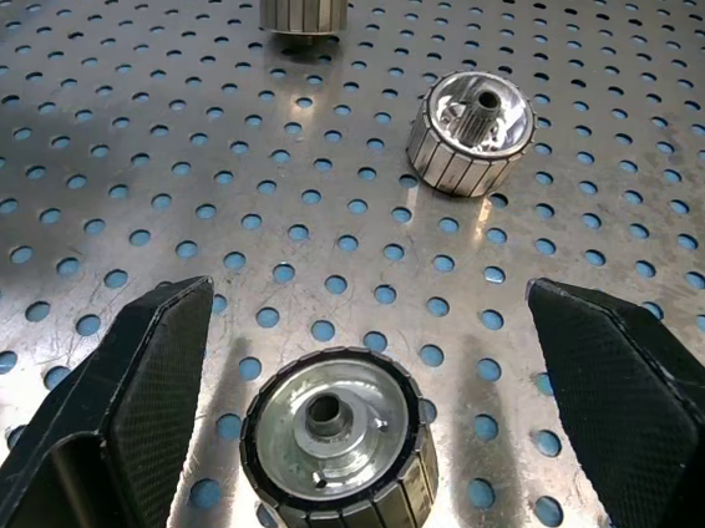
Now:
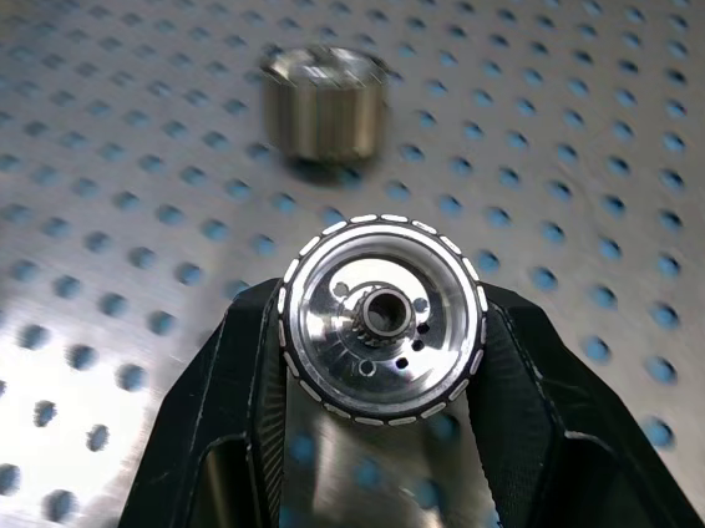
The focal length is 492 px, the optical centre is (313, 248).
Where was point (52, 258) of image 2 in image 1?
[89, 102]
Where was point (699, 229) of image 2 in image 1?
[548, 73]
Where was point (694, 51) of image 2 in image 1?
out of view
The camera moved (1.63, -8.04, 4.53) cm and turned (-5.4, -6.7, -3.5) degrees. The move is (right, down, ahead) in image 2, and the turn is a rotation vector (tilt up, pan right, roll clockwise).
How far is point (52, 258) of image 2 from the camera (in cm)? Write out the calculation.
In image 1: (89, 102)
Lens distortion: small
Without the rotation = (89, 102) rotated by (5.4, 6.7, 3.5) degrees = (159, 46)
Disparity in y = 46 - 258 = -212 px
Pixels from centre = 46 - 248 = -202 px
Depth = (focal length × move down - pixels from centre × move ahead) / disparity = (492 × (-8.04) - (-202) × 4.53) / (-212) = (-3955.68 - (-915.06)) / (-212) = -3040.62 / (-212) = 14.3 cm
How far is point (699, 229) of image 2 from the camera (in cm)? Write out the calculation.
In image 1: (548, 73)
Lens distortion: small
Without the rotation = (548, 73) rotated by (5.4, 6.7, 3.5) degrees = (648, 23)
Disparity in y = 23 - 229 = -206 px
Pixels from centre = 23 - 248 = -225 px
Depth = (focal length × move down - pixels from centre × move ahead) / disparity = (492 × (-8.04) - (-225) × 4.53) / (-206) = (-3955.68 - (-1019.25)) / (-206) = -2936.43 / (-206) = 14.3 cm
